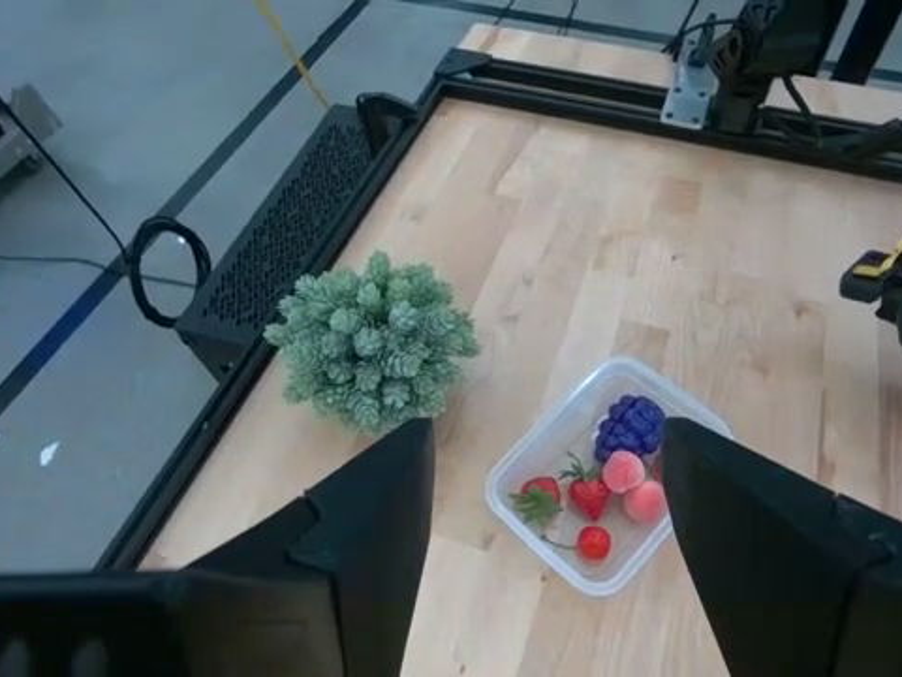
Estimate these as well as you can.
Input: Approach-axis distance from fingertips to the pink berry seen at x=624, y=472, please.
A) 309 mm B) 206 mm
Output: A)
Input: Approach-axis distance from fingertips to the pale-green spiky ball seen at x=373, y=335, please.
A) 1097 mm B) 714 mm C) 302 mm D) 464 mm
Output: C)
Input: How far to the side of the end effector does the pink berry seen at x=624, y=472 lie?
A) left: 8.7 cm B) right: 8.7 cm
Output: B)
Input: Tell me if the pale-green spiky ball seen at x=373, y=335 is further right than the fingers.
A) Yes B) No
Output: B)
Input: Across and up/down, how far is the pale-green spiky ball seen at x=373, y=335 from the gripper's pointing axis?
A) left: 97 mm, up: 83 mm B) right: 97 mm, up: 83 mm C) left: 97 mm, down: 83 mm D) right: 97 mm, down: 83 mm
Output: C)
